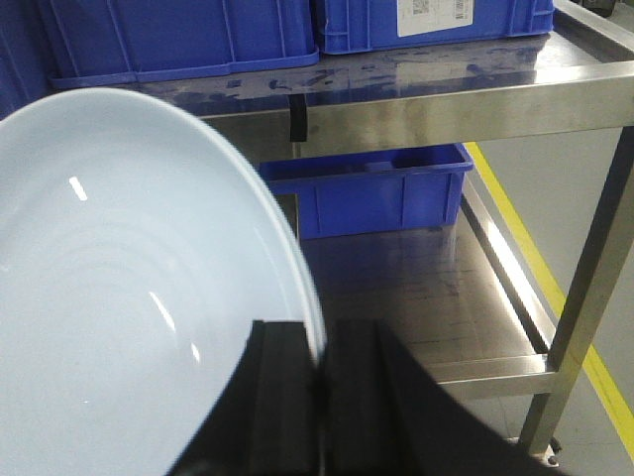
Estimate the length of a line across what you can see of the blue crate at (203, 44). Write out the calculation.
Physical size ≈ 34.4 cm
Edges: (52, 44), (314, 44)
Apparent size = 314 - 52 = 262 px
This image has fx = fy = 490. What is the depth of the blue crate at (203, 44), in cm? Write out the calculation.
Distance = focal length * physical size / apparent size = 490 * 34.4 / 262 = 64.3 cm
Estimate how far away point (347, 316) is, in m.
0.981
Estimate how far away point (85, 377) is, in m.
0.160
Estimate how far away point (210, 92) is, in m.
0.600
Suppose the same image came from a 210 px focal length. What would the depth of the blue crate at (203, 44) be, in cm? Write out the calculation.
Distance = focal length * physical size / apparent size = 210 * 34.4 / 262 = 27.6 cm
